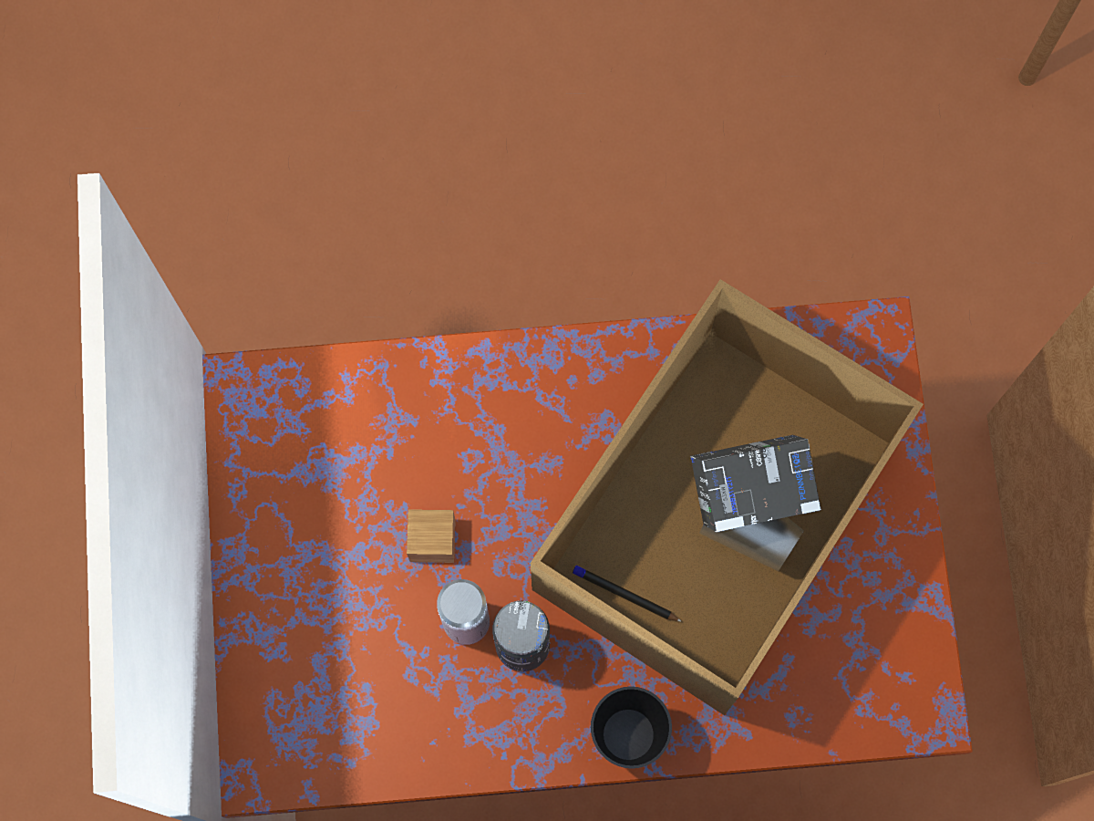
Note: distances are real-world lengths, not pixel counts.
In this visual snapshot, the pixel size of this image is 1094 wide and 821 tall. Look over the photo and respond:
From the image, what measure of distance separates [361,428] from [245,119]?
99.0cm

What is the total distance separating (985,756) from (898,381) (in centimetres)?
80.2

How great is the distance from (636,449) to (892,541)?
0.314 metres

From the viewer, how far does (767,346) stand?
226.4cm

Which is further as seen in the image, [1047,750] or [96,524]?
[1047,750]

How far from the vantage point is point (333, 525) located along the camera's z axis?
2.288 metres

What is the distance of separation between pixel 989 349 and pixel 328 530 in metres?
1.221

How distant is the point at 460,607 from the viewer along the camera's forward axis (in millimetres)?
2128

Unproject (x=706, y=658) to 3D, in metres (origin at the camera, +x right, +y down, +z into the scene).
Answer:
(0.180, 0.281, 2.245)

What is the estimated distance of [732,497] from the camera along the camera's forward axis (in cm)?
214.2

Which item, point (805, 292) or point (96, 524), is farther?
point (805, 292)

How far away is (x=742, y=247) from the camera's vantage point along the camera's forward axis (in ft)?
10.121

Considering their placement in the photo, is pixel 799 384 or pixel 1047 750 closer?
pixel 799 384

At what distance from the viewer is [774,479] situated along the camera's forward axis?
214.7 centimetres

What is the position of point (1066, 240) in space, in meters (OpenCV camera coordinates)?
(0.809, -0.265, 3.087)

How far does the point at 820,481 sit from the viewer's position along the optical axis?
7.537ft

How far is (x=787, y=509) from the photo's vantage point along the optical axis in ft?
7.055
